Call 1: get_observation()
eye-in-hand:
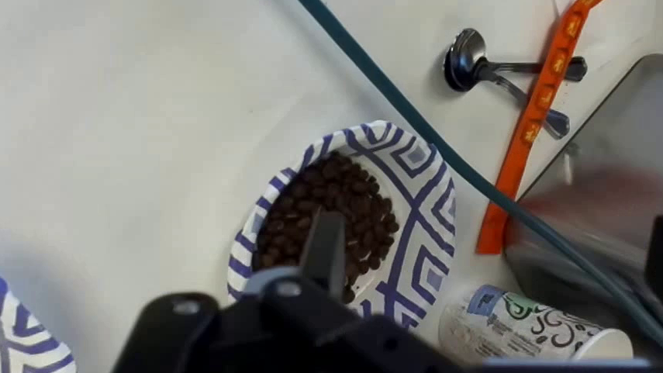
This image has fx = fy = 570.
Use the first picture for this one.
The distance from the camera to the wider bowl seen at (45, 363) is 9.6in.
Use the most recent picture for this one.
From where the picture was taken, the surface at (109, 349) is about 11.6in away.
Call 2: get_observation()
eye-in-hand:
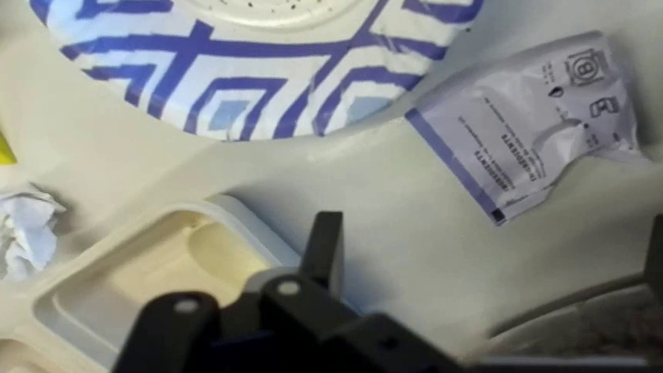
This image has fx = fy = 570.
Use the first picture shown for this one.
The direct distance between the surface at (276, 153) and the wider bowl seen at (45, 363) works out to 5.5in.
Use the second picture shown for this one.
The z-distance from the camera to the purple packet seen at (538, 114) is 7.9in.
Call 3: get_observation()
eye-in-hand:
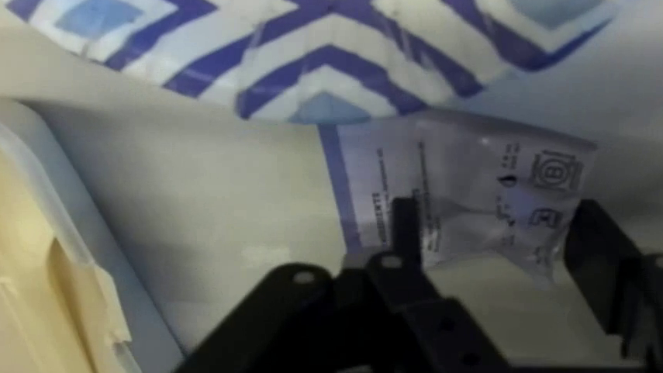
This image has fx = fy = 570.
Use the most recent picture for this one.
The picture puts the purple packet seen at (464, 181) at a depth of 6.6in.
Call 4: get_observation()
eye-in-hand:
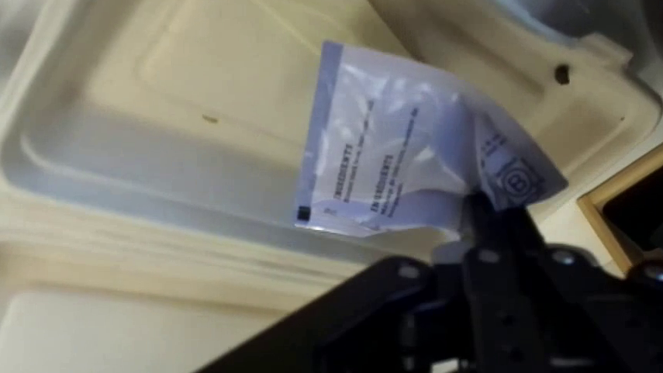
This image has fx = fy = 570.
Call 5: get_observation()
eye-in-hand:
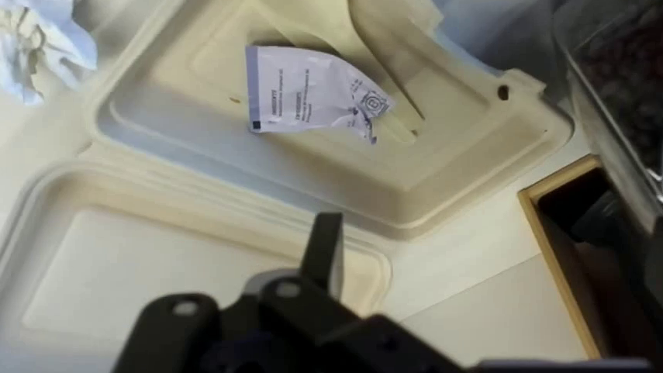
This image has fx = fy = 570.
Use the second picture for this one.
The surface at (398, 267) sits 10.6in from the camera.
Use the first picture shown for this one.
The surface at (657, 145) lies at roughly 15.6in from the camera.
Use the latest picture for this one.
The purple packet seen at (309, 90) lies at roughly 10.9in from the camera.
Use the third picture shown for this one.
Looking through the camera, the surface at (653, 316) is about 3.8in away.
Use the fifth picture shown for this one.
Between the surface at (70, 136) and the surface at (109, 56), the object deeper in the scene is the surface at (70, 136).
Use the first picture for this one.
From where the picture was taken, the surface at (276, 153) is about 12.3in away.
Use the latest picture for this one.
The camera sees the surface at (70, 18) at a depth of 8.9in.
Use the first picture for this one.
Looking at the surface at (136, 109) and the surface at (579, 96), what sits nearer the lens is the surface at (136, 109).
